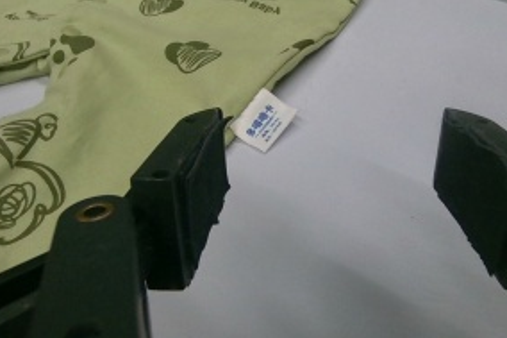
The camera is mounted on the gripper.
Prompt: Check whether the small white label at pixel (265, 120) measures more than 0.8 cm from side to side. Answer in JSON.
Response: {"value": true}

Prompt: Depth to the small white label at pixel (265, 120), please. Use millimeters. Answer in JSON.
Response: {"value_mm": 174}

